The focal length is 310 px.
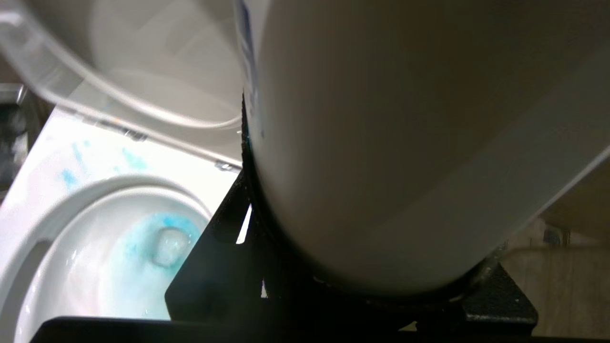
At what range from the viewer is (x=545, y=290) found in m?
0.95

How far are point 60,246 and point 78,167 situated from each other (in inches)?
5.29

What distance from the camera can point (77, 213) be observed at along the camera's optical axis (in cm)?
48.5

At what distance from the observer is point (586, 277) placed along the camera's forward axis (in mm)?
981

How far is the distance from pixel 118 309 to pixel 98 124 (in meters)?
0.33

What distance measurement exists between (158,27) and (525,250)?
3.800ft

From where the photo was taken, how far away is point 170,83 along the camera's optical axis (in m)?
0.37

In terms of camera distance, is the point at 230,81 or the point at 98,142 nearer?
the point at 230,81

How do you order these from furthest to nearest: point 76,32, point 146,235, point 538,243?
point 538,243, point 146,235, point 76,32

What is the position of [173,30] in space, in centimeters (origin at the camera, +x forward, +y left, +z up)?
(30.2, 13.0, 14.0)

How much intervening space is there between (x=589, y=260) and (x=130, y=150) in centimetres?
135.4

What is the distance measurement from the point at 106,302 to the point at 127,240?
4.32 inches

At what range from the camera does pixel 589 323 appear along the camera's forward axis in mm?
948

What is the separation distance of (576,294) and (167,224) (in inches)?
48.28

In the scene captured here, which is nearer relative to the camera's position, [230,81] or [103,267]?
[230,81]

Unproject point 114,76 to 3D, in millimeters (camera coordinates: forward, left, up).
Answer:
(363, 226, 113)

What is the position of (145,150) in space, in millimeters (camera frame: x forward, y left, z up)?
(482, 251, 33)

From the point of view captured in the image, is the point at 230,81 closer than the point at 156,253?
Yes

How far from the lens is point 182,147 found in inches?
19.29

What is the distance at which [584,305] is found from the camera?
959mm

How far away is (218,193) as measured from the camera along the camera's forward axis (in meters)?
0.48

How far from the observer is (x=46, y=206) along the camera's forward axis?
17.43 inches

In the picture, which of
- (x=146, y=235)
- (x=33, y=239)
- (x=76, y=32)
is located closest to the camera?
(x=76, y=32)
